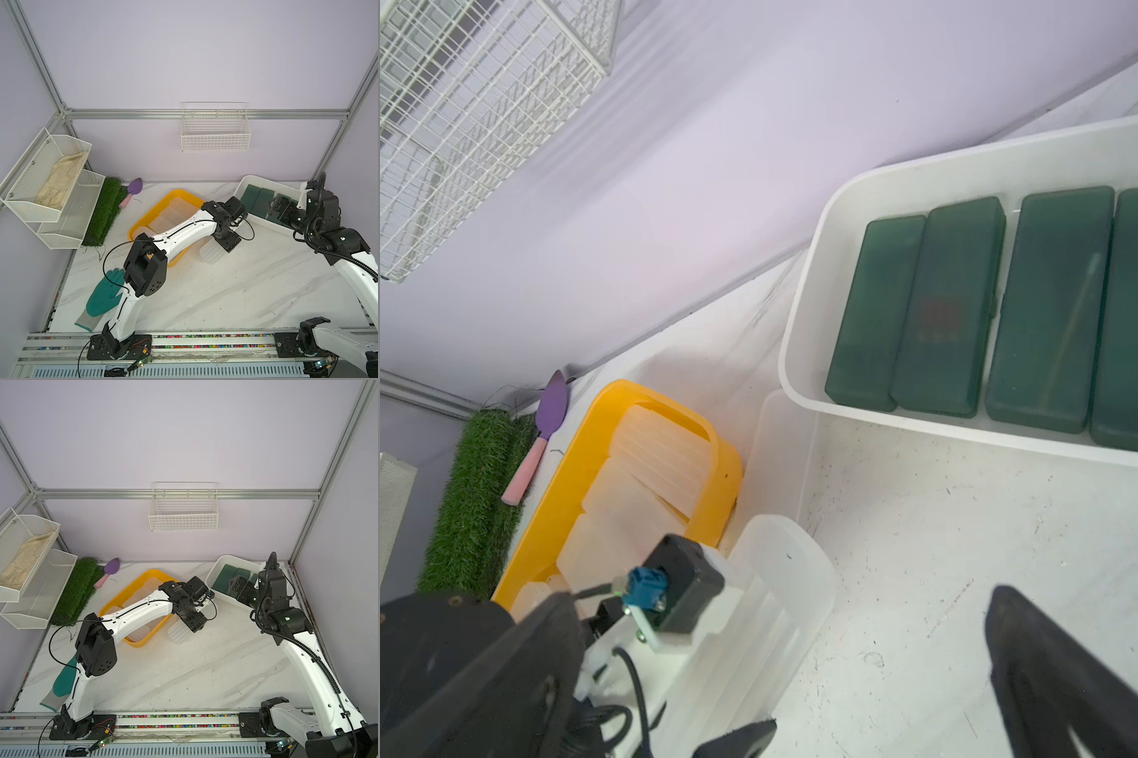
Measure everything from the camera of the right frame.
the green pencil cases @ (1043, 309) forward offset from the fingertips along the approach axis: 26.6 cm
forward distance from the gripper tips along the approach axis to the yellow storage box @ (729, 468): 28.9 cm
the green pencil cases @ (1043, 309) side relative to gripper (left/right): Right
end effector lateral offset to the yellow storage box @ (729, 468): Left: 5.2 cm
